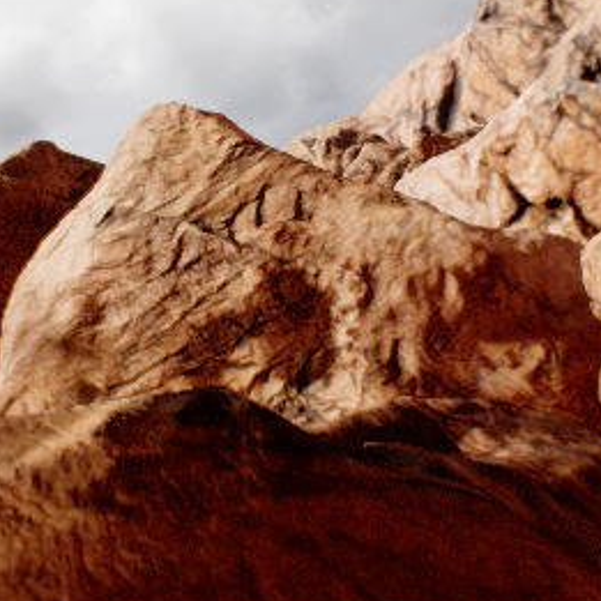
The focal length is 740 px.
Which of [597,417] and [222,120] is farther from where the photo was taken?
[222,120]

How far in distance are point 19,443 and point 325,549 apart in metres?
2.17

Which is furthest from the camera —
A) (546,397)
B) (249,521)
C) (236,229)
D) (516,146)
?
(516,146)

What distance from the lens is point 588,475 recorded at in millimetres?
9479

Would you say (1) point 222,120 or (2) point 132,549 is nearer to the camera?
(2) point 132,549

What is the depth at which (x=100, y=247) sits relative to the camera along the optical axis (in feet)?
112

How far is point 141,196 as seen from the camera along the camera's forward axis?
38.4 m

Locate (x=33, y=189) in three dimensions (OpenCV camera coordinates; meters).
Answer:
(-21.69, -8.94, 57.05)

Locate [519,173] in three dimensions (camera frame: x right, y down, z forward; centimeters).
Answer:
(1575, -963, 5520)

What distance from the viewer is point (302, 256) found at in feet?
109

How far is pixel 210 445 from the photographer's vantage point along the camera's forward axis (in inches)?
206

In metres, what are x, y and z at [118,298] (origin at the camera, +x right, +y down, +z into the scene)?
(-8.11, -0.23, 32.39)

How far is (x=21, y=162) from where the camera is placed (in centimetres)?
5850

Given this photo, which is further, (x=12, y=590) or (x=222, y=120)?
(x=222, y=120)

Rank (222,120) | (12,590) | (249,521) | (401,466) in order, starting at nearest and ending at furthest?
1. (12,590)
2. (249,521)
3. (401,466)
4. (222,120)

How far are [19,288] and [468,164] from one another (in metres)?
45.0

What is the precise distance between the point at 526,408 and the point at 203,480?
322 inches

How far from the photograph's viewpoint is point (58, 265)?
3515 cm

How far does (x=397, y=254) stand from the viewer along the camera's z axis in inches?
1273

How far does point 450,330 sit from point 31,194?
38.5 meters

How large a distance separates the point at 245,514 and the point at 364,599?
2.79 ft

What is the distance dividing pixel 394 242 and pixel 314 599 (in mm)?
28547

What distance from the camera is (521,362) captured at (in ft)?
102
